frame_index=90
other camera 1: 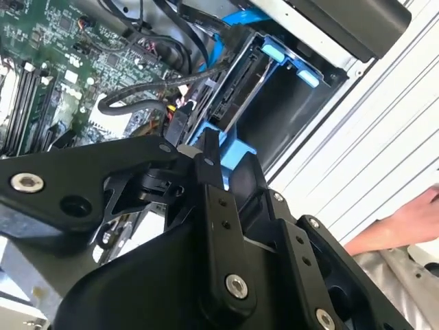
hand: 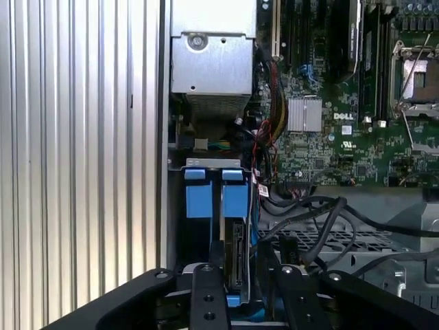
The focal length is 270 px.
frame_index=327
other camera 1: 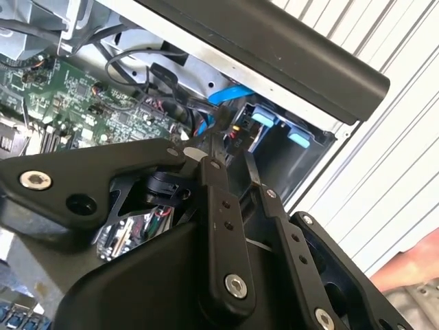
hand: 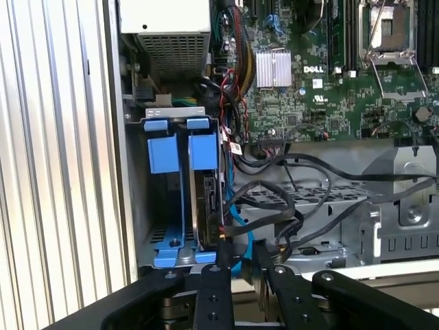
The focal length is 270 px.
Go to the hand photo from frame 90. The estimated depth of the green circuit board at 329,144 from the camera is 0.359 m.
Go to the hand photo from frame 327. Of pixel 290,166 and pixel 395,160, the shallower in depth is pixel 395,160.
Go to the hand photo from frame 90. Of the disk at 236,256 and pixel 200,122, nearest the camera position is the disk at 236,256.
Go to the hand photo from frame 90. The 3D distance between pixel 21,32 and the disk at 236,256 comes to 0.394 m.
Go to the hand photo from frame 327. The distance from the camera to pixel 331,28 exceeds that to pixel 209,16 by 0.146 m.
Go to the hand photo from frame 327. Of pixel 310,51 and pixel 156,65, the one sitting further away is pixel 310,51.
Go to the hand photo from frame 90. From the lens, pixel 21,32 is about 0.353 m away.
